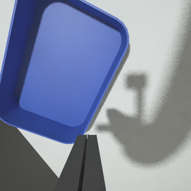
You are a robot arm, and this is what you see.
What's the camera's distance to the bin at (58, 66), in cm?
~24.1 centimeters
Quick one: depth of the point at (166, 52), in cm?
~23.0 centimeters
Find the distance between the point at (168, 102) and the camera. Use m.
~0.264 meters
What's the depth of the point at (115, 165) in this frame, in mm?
~326 millimeters
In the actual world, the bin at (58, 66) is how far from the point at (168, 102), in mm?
~218 millimeters
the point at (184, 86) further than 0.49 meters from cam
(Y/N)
N
